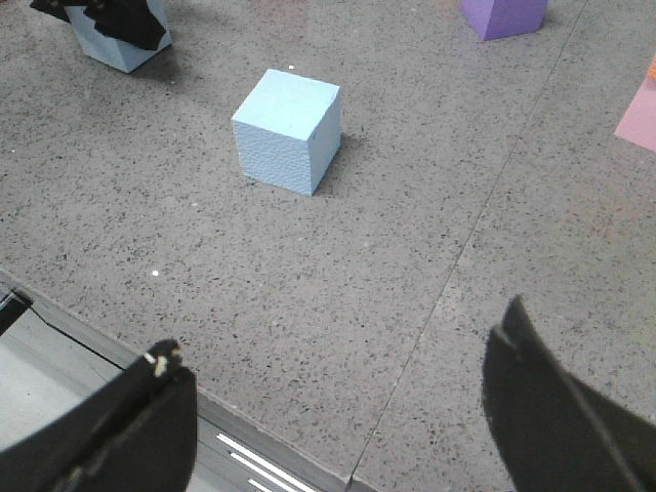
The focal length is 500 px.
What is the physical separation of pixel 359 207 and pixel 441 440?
0.559 feet

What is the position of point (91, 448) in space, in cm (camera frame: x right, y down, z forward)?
(-3.4, 3.1, 7.3)

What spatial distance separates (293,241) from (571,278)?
0.191 metres

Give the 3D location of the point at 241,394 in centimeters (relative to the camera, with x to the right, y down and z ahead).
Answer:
(-4.9, 9.4, 29.9)

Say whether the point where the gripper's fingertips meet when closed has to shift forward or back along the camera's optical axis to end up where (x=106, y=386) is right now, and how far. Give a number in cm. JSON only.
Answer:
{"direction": "back", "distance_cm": 2.4}

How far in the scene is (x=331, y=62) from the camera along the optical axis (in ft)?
1.587

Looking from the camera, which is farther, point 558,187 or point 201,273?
point 558,187

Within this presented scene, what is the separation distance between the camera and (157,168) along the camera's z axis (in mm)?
405

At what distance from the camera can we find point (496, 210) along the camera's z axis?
1.236ft

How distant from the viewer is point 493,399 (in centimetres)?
10.8

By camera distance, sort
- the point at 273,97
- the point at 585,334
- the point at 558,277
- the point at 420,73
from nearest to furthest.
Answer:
the point at 585,334 → the point at 558,277 → the point at 273,97 → the point at 420,73

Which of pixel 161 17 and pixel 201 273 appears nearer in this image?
pixel 201 273

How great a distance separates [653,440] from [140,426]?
81 mm

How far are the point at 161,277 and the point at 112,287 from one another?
0.032m

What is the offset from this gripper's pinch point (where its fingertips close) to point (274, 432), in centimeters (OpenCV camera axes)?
(-3.2, 8.0, 17.0)

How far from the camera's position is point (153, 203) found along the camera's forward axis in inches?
15.14

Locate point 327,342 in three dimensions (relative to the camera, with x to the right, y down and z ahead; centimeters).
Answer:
(0.2, 6.8, 31.7)

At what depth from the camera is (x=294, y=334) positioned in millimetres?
321

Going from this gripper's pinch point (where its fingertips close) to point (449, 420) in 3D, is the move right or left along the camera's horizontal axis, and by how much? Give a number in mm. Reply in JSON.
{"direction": "right", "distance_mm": 68}

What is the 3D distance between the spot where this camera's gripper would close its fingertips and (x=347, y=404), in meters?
0.191

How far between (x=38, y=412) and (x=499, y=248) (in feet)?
3.533

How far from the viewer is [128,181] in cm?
39.7

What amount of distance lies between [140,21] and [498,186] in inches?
13.03

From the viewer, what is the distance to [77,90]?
46.2cm

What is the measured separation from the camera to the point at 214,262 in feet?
1.157

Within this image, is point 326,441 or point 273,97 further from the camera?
point 273,97

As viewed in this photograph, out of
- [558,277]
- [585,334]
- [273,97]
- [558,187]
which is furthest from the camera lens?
[558,187]
